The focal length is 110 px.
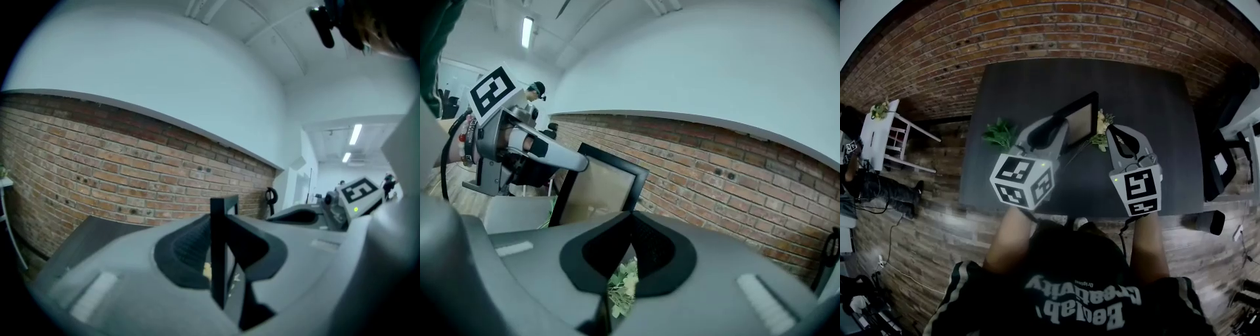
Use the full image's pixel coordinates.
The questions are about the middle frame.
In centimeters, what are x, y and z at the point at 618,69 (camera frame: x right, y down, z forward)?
(-11.6, -95.0, 85.8)

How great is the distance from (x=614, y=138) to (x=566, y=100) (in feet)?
5.479

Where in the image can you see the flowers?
[622, 282]

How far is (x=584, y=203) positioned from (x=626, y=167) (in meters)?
0.084

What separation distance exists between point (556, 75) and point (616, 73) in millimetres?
3519

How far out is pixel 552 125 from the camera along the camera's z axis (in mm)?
2287

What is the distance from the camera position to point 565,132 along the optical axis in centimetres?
186.2

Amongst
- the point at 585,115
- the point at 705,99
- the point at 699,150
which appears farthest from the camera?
the point at 585,115

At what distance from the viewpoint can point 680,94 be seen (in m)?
0.501

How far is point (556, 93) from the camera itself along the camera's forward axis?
260.1 centimetres

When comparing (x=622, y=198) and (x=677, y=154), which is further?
(x=677, y=154)

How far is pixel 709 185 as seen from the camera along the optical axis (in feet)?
1.686

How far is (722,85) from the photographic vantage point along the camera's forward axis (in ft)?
1.191

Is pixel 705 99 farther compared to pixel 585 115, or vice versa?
pixel 585 115

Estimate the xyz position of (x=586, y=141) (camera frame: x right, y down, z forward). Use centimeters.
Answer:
(-53.2, -31.7, 129.6)

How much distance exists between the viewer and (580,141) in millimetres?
1405

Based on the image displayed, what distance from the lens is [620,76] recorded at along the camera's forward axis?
824 millimetres

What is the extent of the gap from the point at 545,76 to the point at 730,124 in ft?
15.070
